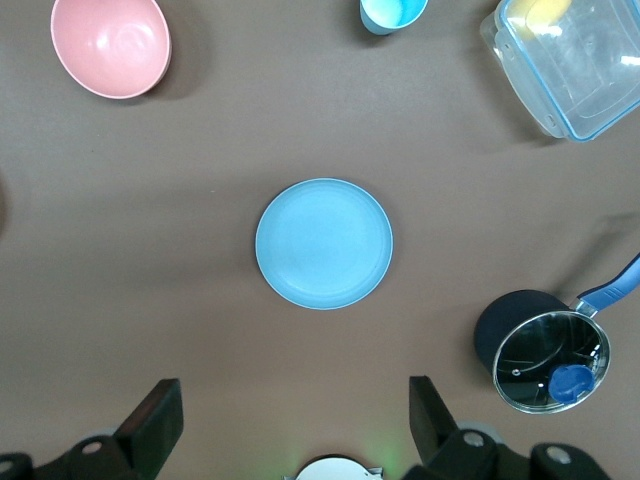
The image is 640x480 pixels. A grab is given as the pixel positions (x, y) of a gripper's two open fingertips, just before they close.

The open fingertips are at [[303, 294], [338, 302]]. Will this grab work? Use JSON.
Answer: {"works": false, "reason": "too_narrow"}

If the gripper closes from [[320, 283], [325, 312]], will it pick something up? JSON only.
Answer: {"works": true}

